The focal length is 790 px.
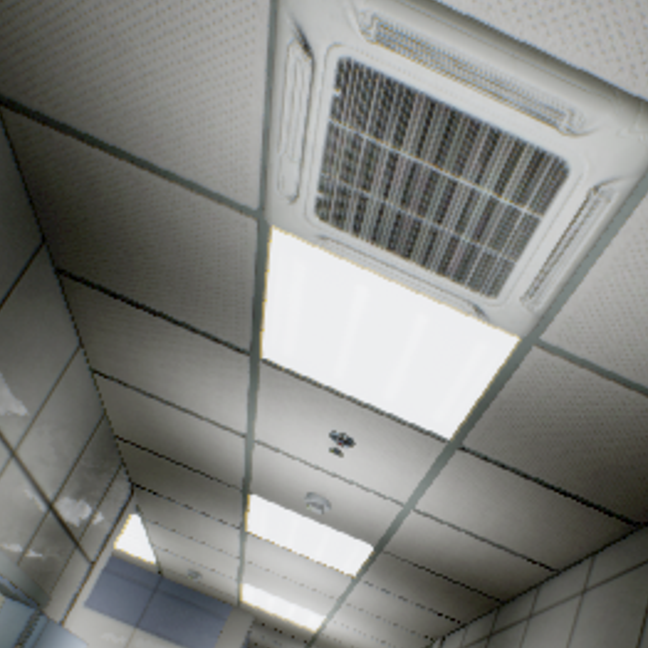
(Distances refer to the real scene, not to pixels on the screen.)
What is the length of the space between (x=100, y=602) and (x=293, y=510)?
198 inches

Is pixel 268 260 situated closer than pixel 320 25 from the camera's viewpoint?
No

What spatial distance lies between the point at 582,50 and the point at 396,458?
8.18 feet

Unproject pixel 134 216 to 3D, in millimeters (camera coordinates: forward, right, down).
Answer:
(3222, -695, -360)

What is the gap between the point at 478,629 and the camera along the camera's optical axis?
18.7 ft

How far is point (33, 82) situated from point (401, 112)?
1.31m

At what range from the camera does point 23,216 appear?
348cm

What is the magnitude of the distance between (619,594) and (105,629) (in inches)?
289

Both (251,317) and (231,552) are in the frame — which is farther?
(231,552)

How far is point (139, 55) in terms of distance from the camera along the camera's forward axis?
2536 millimetres

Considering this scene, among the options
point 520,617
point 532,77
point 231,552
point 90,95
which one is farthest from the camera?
point 231,552

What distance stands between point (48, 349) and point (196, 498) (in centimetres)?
231

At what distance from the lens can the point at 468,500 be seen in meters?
4.08

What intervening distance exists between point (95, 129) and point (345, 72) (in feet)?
3.57

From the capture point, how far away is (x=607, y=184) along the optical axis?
2074 mm

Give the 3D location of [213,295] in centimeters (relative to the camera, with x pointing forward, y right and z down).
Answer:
(345, -44, -8)

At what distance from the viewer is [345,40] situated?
210cm

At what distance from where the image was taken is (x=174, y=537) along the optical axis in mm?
7479

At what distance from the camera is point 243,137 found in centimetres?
261

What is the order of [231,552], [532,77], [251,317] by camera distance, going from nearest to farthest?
[532,77]
[251,317]
[231,552]

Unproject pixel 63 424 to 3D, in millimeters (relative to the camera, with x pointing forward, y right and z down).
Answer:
(4650, -1472, 616)

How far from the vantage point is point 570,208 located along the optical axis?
2178 millimetres

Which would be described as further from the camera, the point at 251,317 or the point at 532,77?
the point at 251,317
